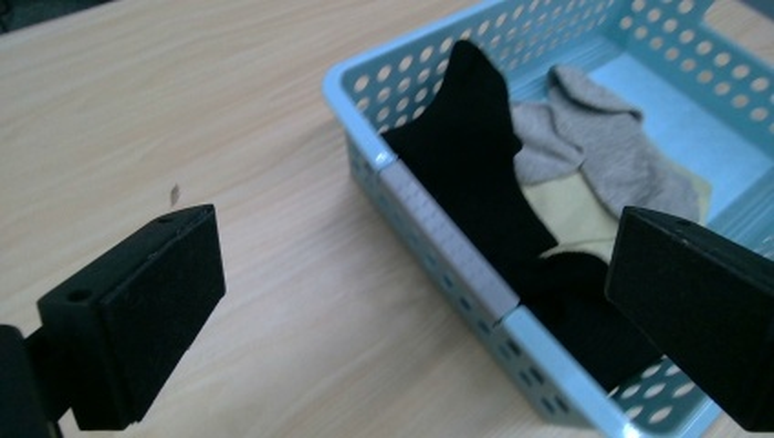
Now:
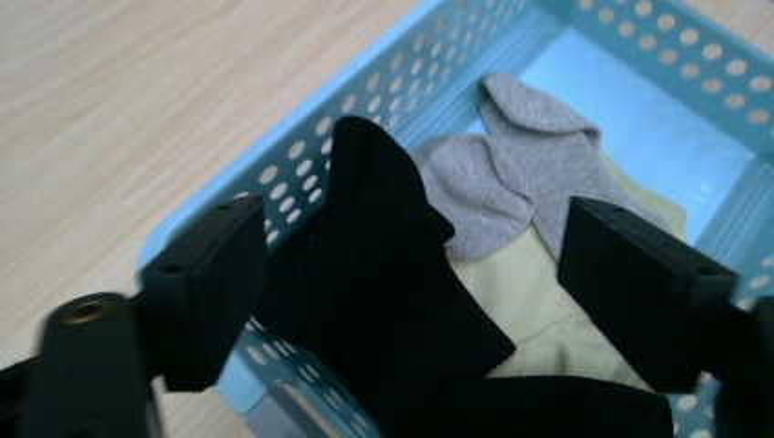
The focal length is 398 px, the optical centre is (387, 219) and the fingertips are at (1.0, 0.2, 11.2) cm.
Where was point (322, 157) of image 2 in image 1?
[436, 71]
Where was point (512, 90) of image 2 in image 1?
[576, 76]
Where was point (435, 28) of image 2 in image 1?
[530, 5]
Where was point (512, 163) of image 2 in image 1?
[569, 124]
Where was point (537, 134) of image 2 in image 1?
[592, 110]
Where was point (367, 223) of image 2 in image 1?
[464, 112]
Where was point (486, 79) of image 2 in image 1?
[556, 67]
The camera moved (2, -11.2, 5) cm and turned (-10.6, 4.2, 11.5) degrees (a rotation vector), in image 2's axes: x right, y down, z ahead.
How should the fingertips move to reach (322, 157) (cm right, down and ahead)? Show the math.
Same point in image 1: (436, 71)
Lens distortion: small
Without the rotation = (436, 71) rotated by (10.6, -4.2, -11.5) degrees = (369, -24)
Disparity in y = -24 - 157 = -181 px
Pixels from centre = -24 - 219 = -243 px
Depth = (focal length * move down - pixels from centre * move ahead) / disparity = (398 * (-11.2) - (-243) * 5) / (-181) = (-4457.6 - (-1215)) / (-181) = -3242.6 / (-181) = 17.9 cm
Right of the camera = (x - centre x) * depth / focal length = (322 - 387) * 17.9 / 398 = -2.9 cm
Down from the camera = (y - centre y) * depth / focal length = (157 - 219) * 17.9 / 398 = -2.8 cm
Offset = (right, down, depth) - fingertips = (-2.9, -2.8, 17.9) - (1.0, 0.2, 11.2) = (-3.9, -3.0, 6.7) cm
Between the fingers? no
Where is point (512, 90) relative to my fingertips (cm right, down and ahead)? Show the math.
Same point in image 1: (576, 76)
Lens distortion: small
Without the rotation = (576, 76) rotated by (10.6, -4.2, -11.5) degrees = (516, -44)
Disparity in y = -44 - 90 = -134 px
Pixels from centre = -44 - 219 = -263 px
Depth = (focal length * move down - pixels from centre * move ahead) / disparity = (398 * (-11.2) - (-263) * 5) / (-134) = (-4457.6 - (-1315)) / (-134) = -3142.6 / (-134) = 23.5 cm
Right of the camera = (x - centre x) * depth / focal length = (512 - 387) * 23.5 / 398 = 7.4 cm
Down from the camera = (y - centre y) * depth / focal length = (90 - 219) * 23.5 / 398 = -7.6 cm
Offset = (right, down, depth) - fingertips = (7.4, -7.6, 23.5) - (1.0, 0.2, 11.2) = (6.4, -7.8, 12.3) cm
Between the fingers? no
